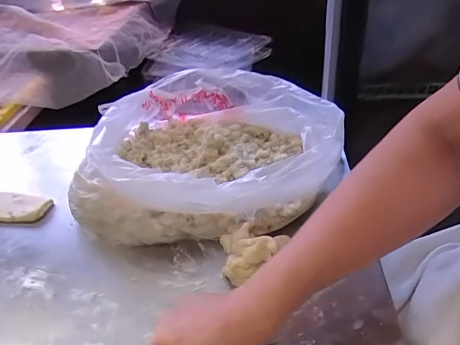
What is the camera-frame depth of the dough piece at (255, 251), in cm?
46.5
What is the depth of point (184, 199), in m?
0.485
